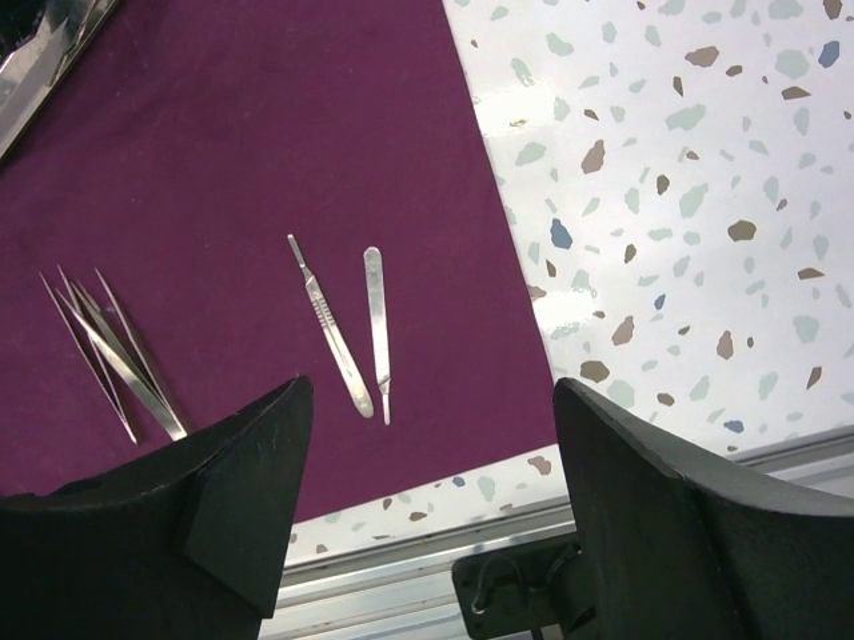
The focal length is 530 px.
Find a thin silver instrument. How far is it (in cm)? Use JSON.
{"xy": [342, 356], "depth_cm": 36.3}
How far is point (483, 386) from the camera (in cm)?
37.1
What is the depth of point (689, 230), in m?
0.353
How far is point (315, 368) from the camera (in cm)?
36.5
